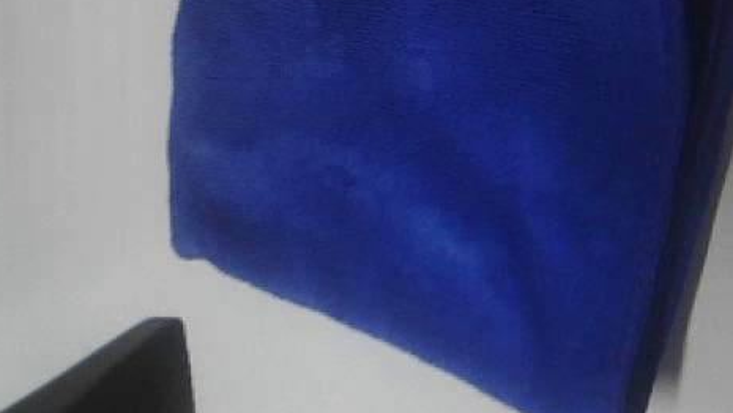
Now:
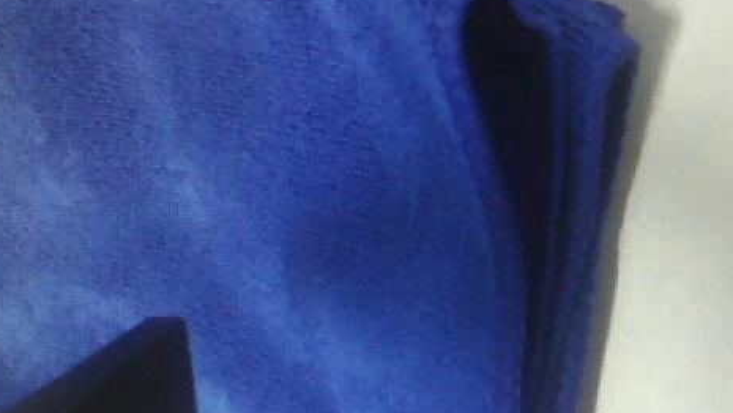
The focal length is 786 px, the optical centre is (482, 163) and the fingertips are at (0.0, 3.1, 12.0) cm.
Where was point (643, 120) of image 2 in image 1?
out of view
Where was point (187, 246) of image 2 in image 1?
[413, 107]
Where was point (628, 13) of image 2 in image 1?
out of view
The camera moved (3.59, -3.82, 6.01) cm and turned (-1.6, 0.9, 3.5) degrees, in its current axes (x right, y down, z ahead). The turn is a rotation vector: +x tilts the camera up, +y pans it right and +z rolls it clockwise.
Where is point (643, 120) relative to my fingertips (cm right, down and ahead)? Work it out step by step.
In image 1: out of view, so can't triangulate
Estimated depth ≈ 12.6 cm
Right of the camera = (x - centre x) · depth / focal length = (643 - 482) · 12.6 / 786 = 2.6 cm
Down from the camera = (y - centre y) · depth / focal length = (120 - 163) · 12.6 / 786 = -0.7 cm
From the fingertips = (right, down, depth) - fingertips = (2.6, -0.7, 12.6) - (0.0, 3.1, 12.0) = (2.6, -3.8, 0.6) cm
Is that point where the fingertips would close? no
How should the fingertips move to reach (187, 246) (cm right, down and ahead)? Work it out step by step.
In image 1: (413, 107)
Lens distortion: small
Without the rotation = (413, 107) rotated by (1.6, -0.9, -3.5) degrees = (396, 90)
Disparity in x = 396 - 187 = 209 px
Pixels from centre = 396 - 482 = -86 px
Depth = (focal length · move right - pixels from centre · move ahead) / disparity = (786 · 3.59 - (-86) · 6.01) / 209 = (2821.74 - (-516.86)) / 209 = 3338.6 / 209 = 16.0 cm
Right of the camera = (x - centre x) · depth / focal length = (187 - 482) · 16.0 / 786 = -6.0 cm
Down from the camera = (y - centre y) · depth / focal length = (246 - 163) · 16.0 / 786 = 1.7 cm
From the fingertips = (right, down, depth) - fingertips = (-6.0, 1.7, 16.0) - (0.0, 3.1, 12.0) = (-6.0, -1.4, 4.0) cm
Is that point where the fingertips would close? no
